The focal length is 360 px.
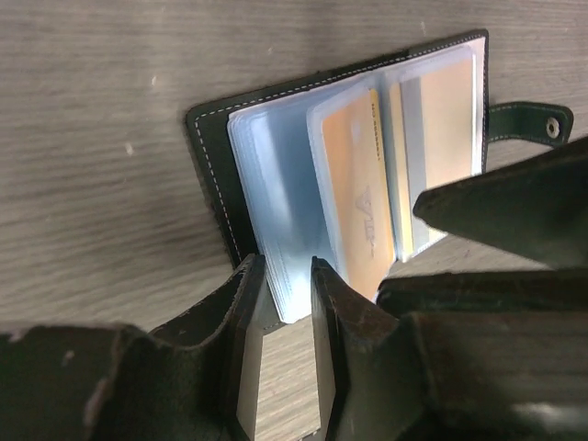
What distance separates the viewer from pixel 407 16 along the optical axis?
0.510 ft

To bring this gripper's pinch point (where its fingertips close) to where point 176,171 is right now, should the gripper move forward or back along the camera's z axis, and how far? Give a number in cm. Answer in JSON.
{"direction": "back", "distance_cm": 2.2}

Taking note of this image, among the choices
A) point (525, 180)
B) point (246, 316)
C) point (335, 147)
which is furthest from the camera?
point (335, 147)

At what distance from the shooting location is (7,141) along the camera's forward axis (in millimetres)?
101

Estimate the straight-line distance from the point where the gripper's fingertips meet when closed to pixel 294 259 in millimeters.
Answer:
5

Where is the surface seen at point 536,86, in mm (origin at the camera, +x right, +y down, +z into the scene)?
(146, -82, 216)

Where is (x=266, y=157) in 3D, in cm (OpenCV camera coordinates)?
(-1.0, -2.4, 13.4)

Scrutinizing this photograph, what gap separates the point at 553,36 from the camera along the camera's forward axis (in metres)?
0.210

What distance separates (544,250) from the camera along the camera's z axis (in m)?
0.129

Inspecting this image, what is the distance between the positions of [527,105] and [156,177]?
0.181 meters

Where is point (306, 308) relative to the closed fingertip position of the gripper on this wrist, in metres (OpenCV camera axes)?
(0.009, 0.021, 0.018)

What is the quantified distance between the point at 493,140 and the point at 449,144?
46mm

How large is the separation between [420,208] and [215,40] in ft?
0.316

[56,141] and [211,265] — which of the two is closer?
[56,141]

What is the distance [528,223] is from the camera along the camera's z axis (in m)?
0.125

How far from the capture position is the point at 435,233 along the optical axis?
0.194 meters

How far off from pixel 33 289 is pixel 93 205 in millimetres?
33

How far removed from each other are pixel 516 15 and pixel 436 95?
0.076 m

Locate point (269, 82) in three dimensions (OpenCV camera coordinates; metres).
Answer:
(-0.009, -0.052, 0.134)

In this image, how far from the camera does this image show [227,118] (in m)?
0.128

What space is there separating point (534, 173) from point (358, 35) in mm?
86

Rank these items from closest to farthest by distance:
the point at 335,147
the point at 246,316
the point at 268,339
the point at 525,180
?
the point at 246,316 < the point at 525,180 < the point at 335,147 < the point at 268,339

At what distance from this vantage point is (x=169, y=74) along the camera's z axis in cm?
11.7

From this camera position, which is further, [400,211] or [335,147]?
[400,211]

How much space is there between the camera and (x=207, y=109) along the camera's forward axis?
125 mm

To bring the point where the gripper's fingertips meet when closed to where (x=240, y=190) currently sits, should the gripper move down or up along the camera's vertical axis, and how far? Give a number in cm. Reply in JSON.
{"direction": "up", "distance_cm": 3.0}

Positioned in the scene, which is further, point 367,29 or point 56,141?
point 367,29
